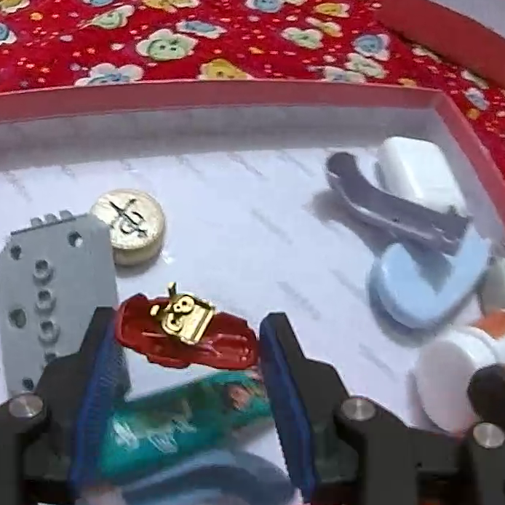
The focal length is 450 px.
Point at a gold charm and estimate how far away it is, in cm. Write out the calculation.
Position in the image: (184, 330)
Edge pixels: (163, 305), (206, 328)
Span in pixels = √((206 − 163)² + (328 − 305)²) = 49 px
Physical span ≈ 1.2 cm
Depth = focal length × physical span / span in pixels = 450 × 1.2 / 49 = 11.0 cm
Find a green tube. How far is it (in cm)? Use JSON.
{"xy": [184, 421], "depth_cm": 12.4}
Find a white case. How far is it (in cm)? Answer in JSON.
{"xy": [417, 170], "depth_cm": 20.2}
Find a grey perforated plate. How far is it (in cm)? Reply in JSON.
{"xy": [53, 294], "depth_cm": 13.6}
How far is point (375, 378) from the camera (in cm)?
16.0
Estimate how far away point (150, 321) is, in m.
0.112
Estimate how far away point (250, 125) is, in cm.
21.7
